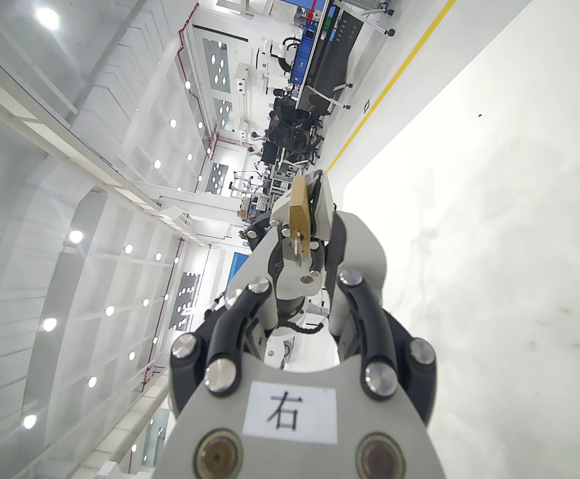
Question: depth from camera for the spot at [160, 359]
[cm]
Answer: 551.1 cm

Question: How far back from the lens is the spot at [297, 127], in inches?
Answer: 163.7 in

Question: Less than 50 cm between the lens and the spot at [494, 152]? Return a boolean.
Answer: true

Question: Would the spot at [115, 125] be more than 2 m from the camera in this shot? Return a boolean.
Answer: true

